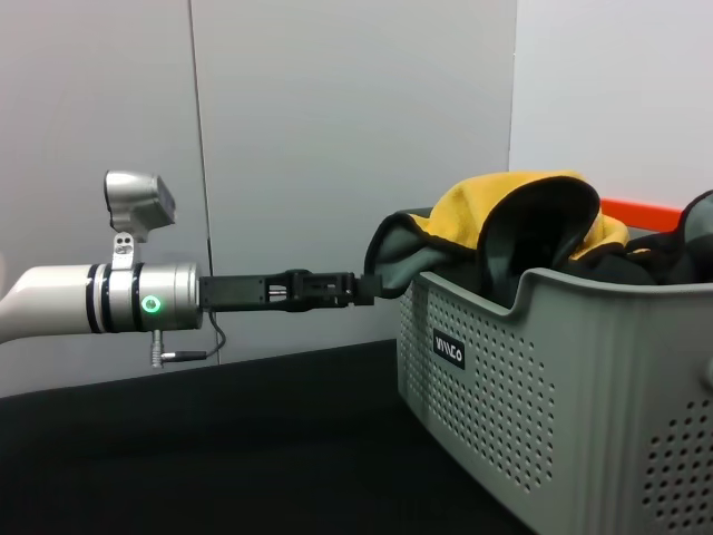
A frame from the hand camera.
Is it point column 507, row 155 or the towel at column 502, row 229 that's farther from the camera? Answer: point column 507, row 155
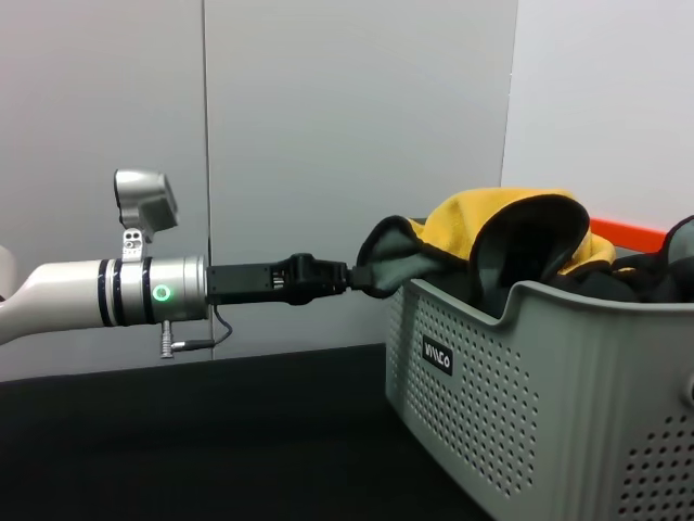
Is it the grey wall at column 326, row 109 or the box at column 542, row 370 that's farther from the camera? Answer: the grey wall
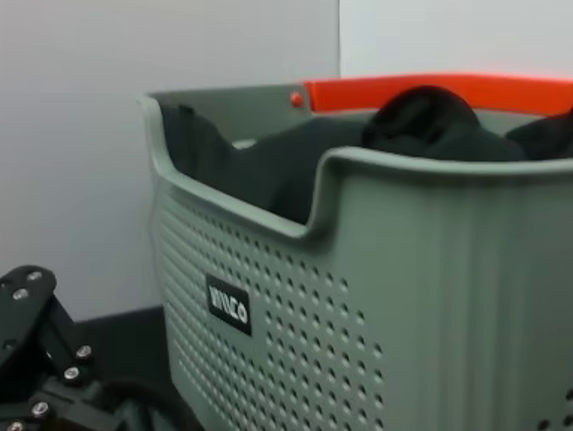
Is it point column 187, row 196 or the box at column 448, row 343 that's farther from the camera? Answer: point column 187, row 196
